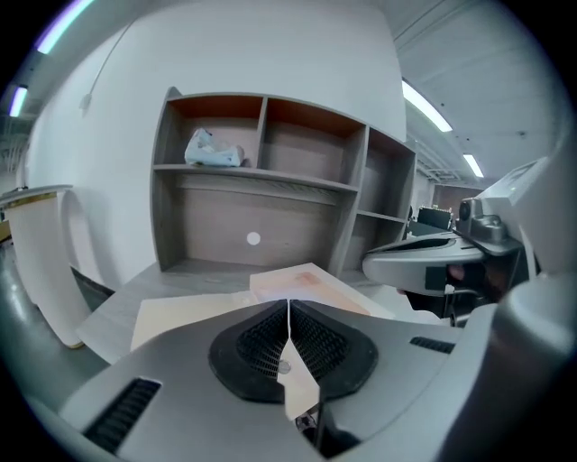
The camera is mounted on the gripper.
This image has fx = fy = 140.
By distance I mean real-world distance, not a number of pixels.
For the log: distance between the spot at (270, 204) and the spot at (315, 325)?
About 44.2 centimetres.

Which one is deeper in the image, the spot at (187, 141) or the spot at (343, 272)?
the spot at (343, 272)

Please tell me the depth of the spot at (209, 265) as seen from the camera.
About 47.1 centimetres from the camera.

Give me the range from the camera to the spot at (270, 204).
Roughly 47.9 centimetres.

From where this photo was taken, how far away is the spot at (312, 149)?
Depth: 44.1 centimetres.

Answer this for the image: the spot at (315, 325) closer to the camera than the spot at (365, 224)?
yes

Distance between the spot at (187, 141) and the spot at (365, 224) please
The distance is about 78.2 centimetres.

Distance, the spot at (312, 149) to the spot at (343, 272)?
About 52.0 centimetres.

